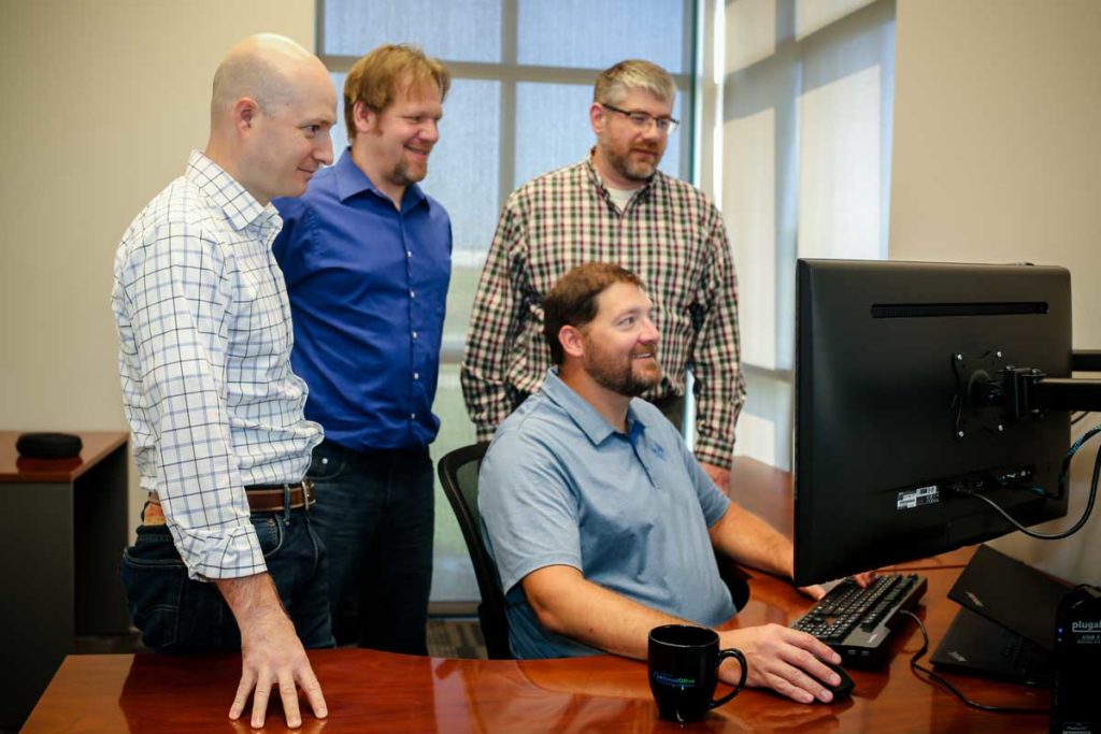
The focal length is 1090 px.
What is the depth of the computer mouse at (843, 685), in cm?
139.2
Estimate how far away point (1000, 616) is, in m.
1.583
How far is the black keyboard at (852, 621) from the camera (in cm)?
166.1
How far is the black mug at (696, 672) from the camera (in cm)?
129.1
